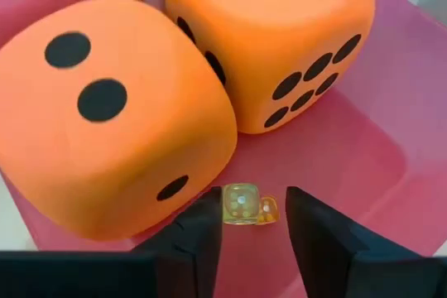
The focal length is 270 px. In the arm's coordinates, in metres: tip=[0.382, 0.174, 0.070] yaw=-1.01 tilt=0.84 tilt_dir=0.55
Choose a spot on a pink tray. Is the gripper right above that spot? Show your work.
Pink tray: pixel (389, 133)
Spot straight below the gripper: (243, 230)
Gap right in the picture: about 0.099 m
Gap up in the picture: about 0.060 m
Picture right, in the arm's axes = (cos(yaw), sin(yaw)) = (cos(-1.01), sin(-1.01)) = (0.532, -0.847)
Picture up, in the arm's axes = (-sin(yaw), cos(yaw)) = (0.847, 0.532)
Move = gap right * picture right + gap up * picture up = 0.099 * (0.532, -0.847) + 0.060 * (0.847, 0.532) = (0.103, -0.052) m
New position = tip + move = (0.382, 0.174) + (0.103, -0.052) = (0.485, 0.122) m
Distance to move = sqrt(0.103^2 + (-0.052)^2) = 0.115 m
Lined up (within 0.02 m)? 0.115 >= 0.02, so no
